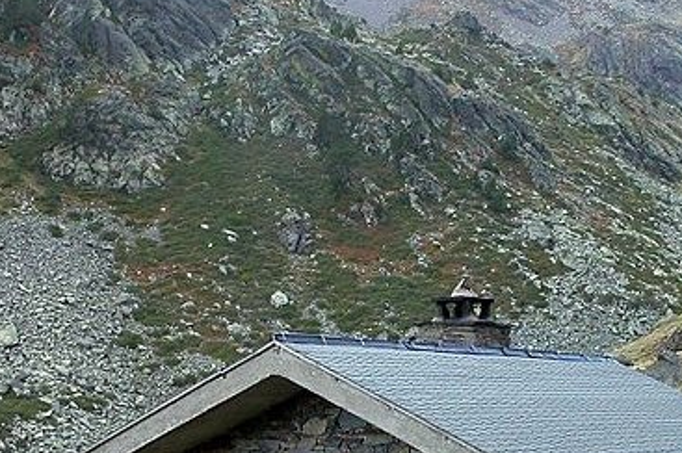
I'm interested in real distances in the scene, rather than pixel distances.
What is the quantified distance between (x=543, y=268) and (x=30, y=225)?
2691 centimetres

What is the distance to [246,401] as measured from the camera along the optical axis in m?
15.5

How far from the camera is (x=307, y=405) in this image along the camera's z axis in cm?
1568

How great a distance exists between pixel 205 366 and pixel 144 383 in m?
3.11

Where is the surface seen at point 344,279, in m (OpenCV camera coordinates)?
(0.19, 2.75, 76.02)

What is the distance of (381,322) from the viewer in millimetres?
70525

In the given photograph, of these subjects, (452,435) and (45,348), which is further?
(45,348)

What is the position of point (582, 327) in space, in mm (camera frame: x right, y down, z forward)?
(11464, 4826, 69968)

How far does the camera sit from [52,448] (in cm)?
5689

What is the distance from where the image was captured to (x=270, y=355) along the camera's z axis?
15.0 metres

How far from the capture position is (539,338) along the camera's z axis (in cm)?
6755

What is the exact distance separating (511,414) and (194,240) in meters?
63.2

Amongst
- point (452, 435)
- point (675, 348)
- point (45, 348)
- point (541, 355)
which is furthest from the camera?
point (45, 348)

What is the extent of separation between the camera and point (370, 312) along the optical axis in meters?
71.7

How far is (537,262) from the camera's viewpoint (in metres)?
77.5

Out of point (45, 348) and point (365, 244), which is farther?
point (365, 244)

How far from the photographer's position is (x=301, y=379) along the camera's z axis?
14883mm

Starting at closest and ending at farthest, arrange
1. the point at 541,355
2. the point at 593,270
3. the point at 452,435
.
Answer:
the point at 452,435 < the point at 541,355 < the point at 593,270

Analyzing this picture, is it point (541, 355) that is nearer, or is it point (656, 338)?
point (541, 355)

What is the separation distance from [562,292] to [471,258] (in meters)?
5.84

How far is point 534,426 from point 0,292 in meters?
57.5

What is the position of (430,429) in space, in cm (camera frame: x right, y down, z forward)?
(85, 194, 1393)

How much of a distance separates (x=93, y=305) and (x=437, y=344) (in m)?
53.3
